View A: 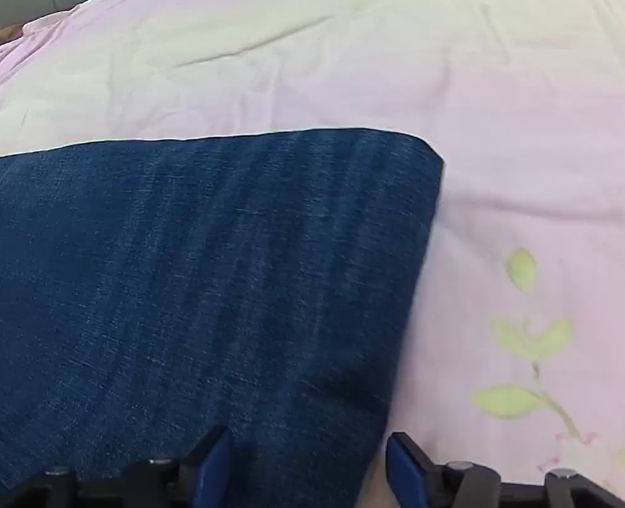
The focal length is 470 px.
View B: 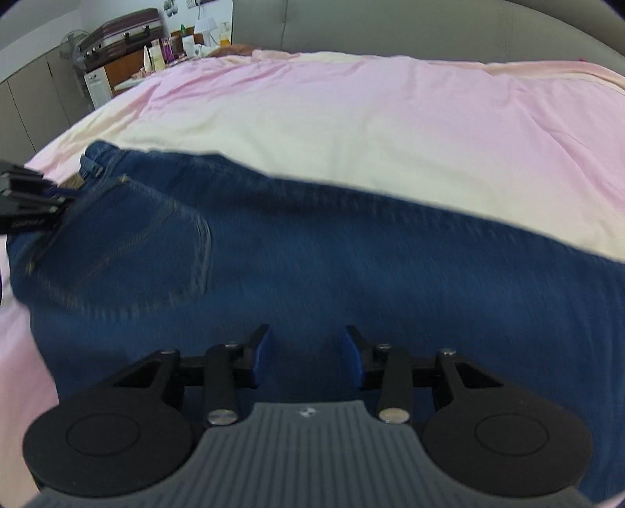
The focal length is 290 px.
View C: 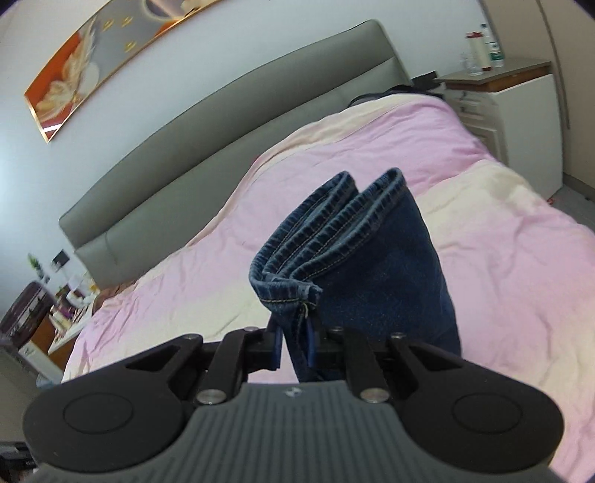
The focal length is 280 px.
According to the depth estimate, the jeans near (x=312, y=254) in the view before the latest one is seven inches from the camera.
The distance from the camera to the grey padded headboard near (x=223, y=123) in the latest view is forty inches.
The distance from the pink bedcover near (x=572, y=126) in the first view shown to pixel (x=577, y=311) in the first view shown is five inches.
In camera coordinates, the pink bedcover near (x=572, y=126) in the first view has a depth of nine inches.
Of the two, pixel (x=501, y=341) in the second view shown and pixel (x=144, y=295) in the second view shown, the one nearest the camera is pixel (x=501, y=341) in the second view shown.
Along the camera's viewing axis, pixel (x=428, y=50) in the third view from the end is twelve inches out.
